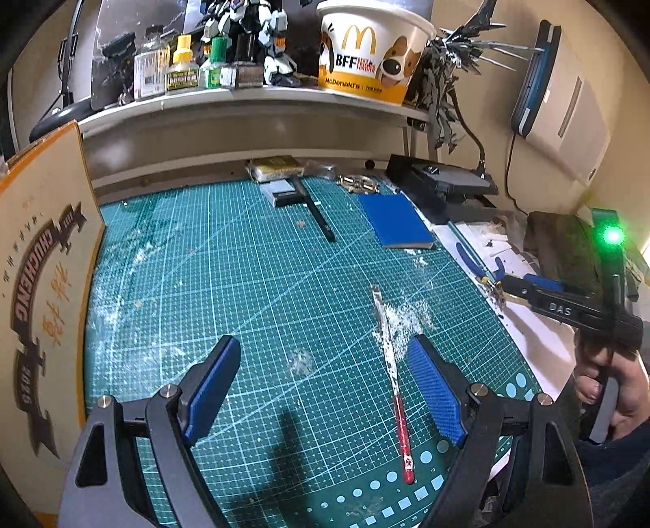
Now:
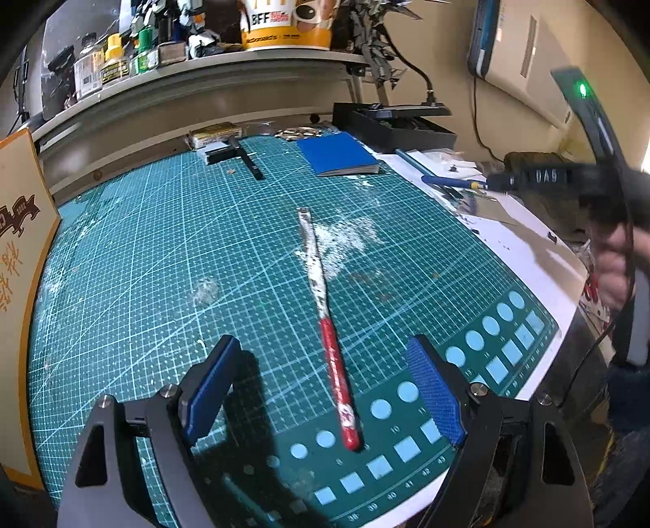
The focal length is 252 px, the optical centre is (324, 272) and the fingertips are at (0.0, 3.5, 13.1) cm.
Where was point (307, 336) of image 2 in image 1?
[383, 407]
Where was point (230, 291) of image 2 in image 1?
[323, 365]
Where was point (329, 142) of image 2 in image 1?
[391, 208]
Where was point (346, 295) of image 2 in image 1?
[410, 375]
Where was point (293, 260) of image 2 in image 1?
[371, 341]
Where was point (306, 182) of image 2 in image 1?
[373, 253]
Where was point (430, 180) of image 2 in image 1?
[475, 269]
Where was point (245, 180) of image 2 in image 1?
[317, 239]
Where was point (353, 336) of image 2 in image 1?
[413, 408]
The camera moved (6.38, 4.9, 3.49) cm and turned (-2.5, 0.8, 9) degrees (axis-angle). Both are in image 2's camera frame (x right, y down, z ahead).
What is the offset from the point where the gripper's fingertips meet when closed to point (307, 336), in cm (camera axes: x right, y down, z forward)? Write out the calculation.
Match in image 1: (383, 407)
Lens distortion: too large to triangulate
Depth by eye ≈ 13.0 cm
Right of the camera = (x - centre x) × depth / focal length = (307 - 324) × 13.0 / 252 = -0.9 cm
Down from the camera = (y - centre y) × depth / focal length = (336 - 272) × 13.0 / 252 = 3.3 cm
From the fingertips = (right, down, depth) - fingertips = (-0.9, 3.3, 13.0) - (0.0, 3.5, 13.1) = (-0.9, -0.2, -0.1) cm
Between the fingers? yes
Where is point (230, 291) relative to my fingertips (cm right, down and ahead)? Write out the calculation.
Match in image 1: (323, 365)
Lens distortion: small
Corrected for the turn = (323, 365) rotated by (2.5, -0.8, -9) degrees = (333, 352)
Disparity in x = 333 - 230 = 103 px
Pixels from centre = 333 - 324 = 9 px
Depth = (focal length × move right - pixels from centre × move ahead) / disparity = (252 × 6.38 - 9 × 3.49) / 103 = (1607.76 - 31.41) / 103 = 1576.35 / 103 = 15.3 cm
Right of the camera ≈ -6.0 cm
Down from the camera ≈ 1.2 cm
From the fingertips = (right, down, depth) - fingertips = (-6.0, 1.2, 15.3) - (0.0, 3.5, 13.1) = (-6.0, -2.3, 2.2) cm
Between the fingers? no
